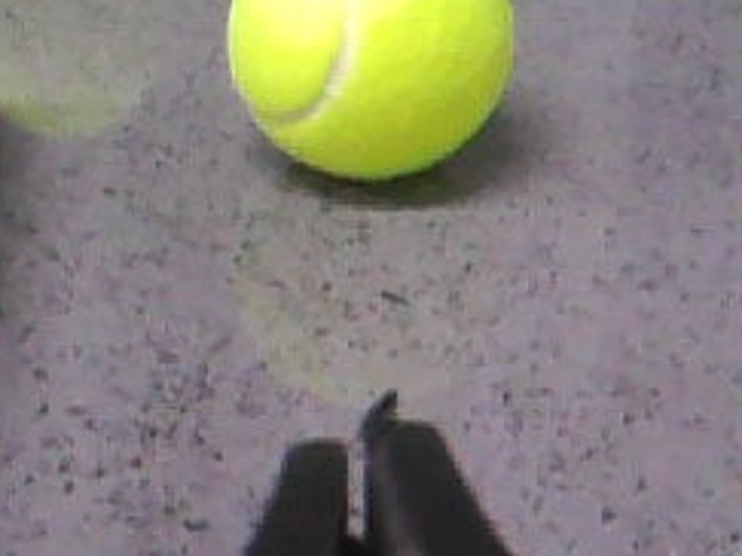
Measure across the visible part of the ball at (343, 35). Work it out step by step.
True span ≈ 6.5 cm
Edges: (227, 35), (511, 35)
Apparent span = 511 − 227 = 284 px
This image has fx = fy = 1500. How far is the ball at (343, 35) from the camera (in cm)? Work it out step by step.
Depth = focal length × true span / apparent span = 1500 × 6.5 / 284 = 34.3 cm
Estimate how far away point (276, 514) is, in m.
0.098
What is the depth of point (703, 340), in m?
0.298
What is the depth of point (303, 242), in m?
0.328
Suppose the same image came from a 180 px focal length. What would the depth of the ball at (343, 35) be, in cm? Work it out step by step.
Depth = focal length × true span / apparent span = 180 × 6.5 / 284 = 4.1 cm
